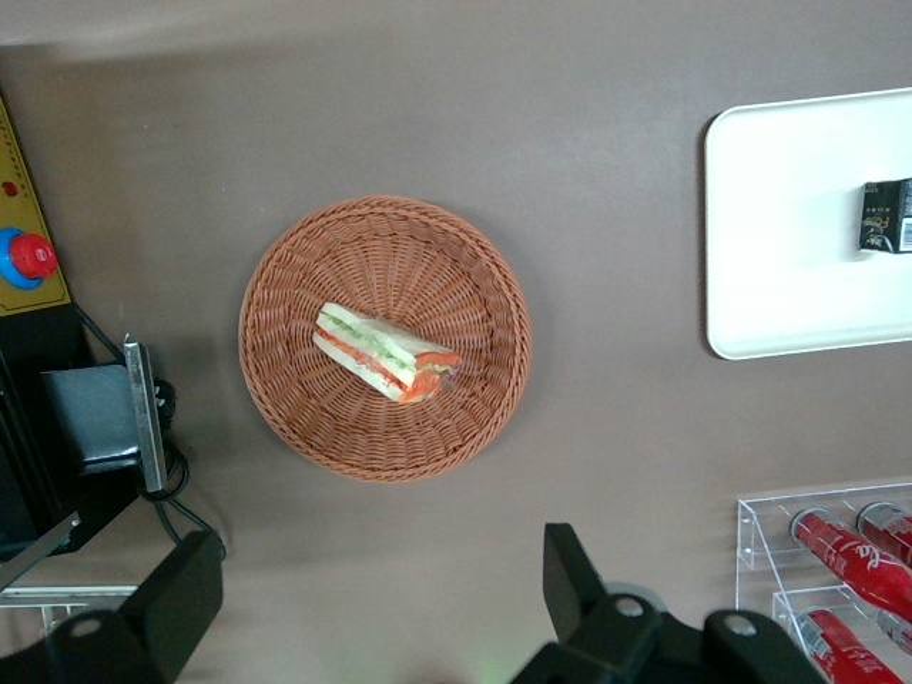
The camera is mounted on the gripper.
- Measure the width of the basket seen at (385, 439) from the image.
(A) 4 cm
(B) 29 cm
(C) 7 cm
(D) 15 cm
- (B)
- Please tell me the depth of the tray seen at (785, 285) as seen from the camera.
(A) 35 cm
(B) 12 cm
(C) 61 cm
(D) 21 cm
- (C)
